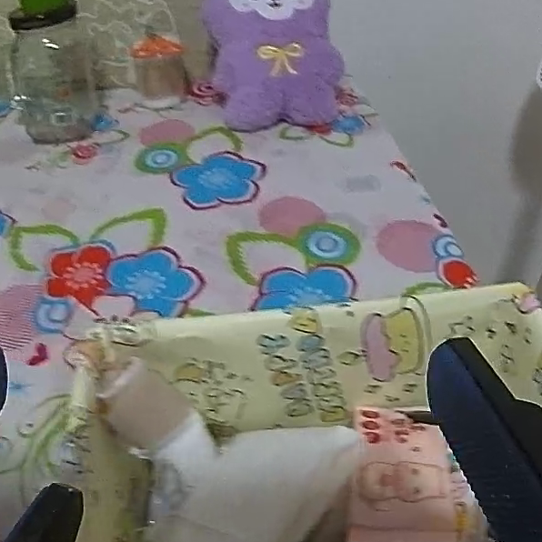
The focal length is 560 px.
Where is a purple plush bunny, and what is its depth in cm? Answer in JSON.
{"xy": [276, 35], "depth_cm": 54.2}
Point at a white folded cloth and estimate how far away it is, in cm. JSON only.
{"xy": [248, 513], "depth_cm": 16.8}
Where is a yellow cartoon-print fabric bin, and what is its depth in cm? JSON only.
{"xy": [312, 358], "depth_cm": 22.6}
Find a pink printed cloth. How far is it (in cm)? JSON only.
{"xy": [403, 490], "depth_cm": 17.6}
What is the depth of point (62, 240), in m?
0.431
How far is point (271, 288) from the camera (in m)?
0.373
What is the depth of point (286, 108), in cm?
55.5
